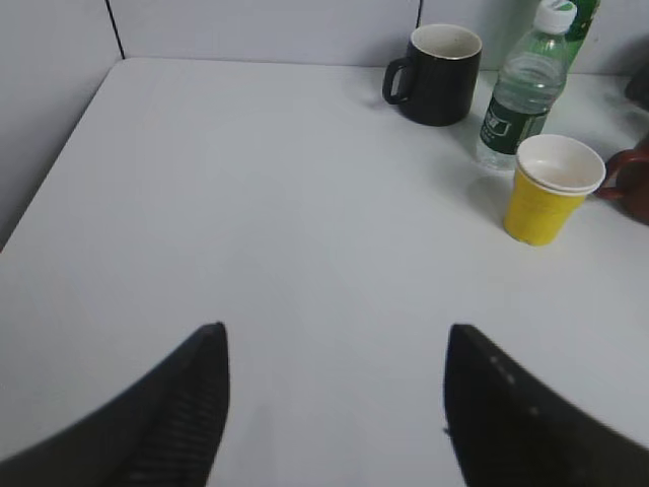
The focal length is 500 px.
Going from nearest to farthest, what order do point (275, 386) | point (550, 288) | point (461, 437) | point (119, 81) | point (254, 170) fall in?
point (461, 437), point (275, 386), point (550, 288), point (254, 170), point (119, 81)

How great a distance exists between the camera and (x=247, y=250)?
448 millimetres

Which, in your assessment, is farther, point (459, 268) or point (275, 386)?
point (459, 268)

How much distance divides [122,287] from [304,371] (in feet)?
0.56

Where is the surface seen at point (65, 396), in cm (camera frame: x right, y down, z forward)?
(-18.1, 11.9, 35.2)

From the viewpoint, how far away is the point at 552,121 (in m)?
0.61

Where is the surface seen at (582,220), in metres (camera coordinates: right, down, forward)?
(0.253, -0.006, 0.492)

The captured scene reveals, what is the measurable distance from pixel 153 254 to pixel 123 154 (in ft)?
0.49

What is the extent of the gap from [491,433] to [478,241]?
1.281ft

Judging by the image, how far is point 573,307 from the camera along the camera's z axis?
418mm

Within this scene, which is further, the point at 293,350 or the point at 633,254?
the point at 633,254

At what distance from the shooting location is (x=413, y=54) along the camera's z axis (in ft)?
1.82

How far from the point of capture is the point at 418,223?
47.9cm

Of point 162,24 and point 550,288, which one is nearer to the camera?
point 550,288

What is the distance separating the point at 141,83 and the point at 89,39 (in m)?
0.07

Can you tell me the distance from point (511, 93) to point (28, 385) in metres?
0.47

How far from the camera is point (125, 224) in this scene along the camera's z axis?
464 millimetres

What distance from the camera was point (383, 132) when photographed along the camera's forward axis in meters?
0.58

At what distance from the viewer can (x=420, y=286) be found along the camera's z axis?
427 mm

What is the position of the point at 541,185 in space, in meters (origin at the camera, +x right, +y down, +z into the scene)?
(0.179, -0.034, 0.416)

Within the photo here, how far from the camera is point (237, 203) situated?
0.49 metres

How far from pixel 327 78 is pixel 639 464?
2.059 ft

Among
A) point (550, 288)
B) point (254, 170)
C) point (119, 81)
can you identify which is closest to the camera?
point (550, 288)
